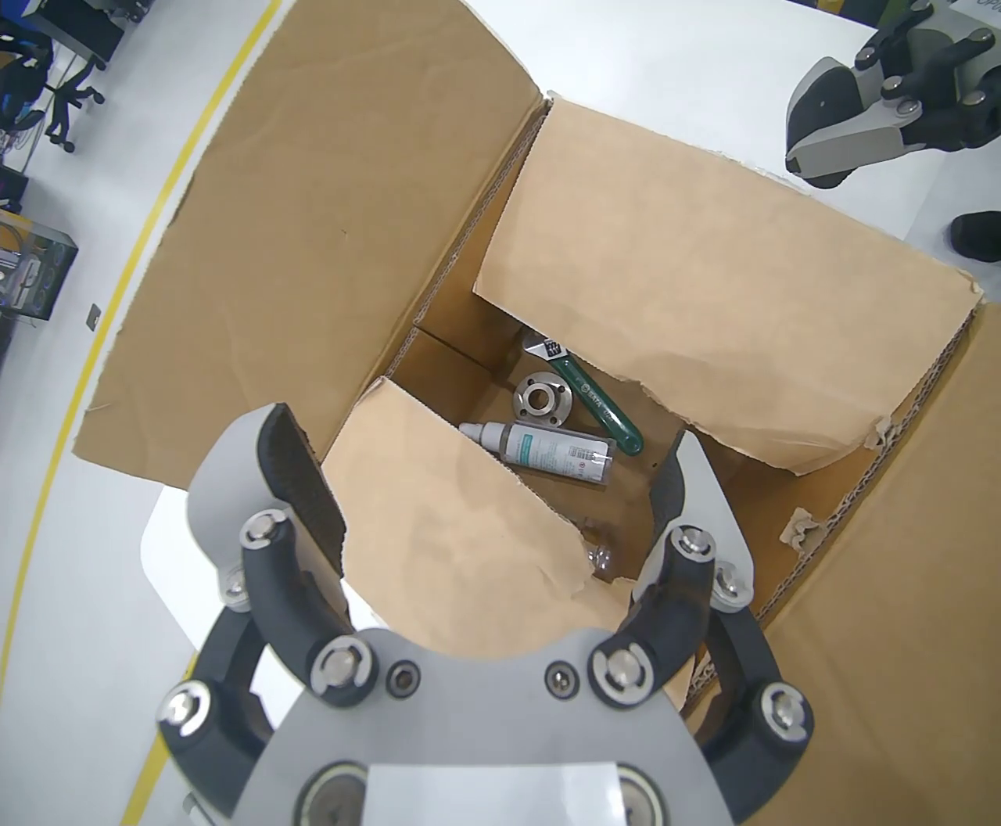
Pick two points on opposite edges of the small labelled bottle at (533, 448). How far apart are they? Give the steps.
True span ≈ 3.7 cm
Endpoints: (529, 469), (539, 426)
Apparent span = √((539 − 529)² + (469 − 426)²) = 44 px
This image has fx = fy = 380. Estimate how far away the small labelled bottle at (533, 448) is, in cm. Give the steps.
Distance from the camera = focal length × true span ÷ apparent span = 380 × 3.7 ÷ 44 = 32.0 cm
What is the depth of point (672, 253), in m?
0.189
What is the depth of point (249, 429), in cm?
9.1
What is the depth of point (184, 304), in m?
0.187
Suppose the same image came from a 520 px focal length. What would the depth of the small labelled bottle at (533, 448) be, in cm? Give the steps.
Distance from the camera = focal length × true span ÷ apparent span = 520 × 3.7 ÷ 44 = 43.7 cm
